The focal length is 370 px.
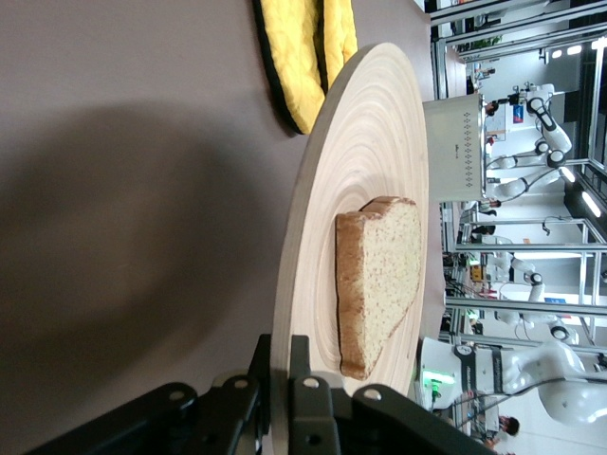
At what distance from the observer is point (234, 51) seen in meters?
0.294

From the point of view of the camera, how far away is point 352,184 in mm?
241

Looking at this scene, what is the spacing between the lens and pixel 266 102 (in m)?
0.337

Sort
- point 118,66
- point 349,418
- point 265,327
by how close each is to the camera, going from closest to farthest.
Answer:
point 349,418 → point 118,66 → point 265,327

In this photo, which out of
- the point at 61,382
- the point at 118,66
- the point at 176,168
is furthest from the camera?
the point at 176,168

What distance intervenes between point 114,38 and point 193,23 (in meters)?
0.072

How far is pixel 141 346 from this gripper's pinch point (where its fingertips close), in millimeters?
96

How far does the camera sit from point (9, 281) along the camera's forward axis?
0.152 metres

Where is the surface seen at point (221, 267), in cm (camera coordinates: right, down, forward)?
(-6.4, 2.7, 27.5)

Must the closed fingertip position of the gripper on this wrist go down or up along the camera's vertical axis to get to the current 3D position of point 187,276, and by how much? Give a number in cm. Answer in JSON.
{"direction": "up", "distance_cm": 3.3}

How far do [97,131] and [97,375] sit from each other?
0.125 m

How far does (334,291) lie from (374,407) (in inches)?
5.35

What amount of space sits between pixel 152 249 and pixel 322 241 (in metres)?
0.102

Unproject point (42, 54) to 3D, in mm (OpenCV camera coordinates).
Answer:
(-120, -80, 165)

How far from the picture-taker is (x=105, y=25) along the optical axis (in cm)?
19.3

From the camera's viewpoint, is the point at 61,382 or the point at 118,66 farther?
the point at 118,66

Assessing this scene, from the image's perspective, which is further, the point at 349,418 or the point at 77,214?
the point at 77,214

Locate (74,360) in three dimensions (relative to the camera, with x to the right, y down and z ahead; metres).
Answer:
(-0.112, 0.062, 0.175)

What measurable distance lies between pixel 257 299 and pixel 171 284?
0.100 metres

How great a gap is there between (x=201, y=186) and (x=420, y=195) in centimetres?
21.4

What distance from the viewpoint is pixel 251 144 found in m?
0.314

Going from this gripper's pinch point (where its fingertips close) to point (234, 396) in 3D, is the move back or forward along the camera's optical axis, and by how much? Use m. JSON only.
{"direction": "back", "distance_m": 0.053}

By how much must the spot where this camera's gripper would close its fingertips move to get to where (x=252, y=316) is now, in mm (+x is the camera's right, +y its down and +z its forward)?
(-35, 9, 146)

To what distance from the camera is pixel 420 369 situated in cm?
101.8

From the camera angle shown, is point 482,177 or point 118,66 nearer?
point 118,66

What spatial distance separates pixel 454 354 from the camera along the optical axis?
1005 millimetres

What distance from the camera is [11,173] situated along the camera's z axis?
0.504 ft
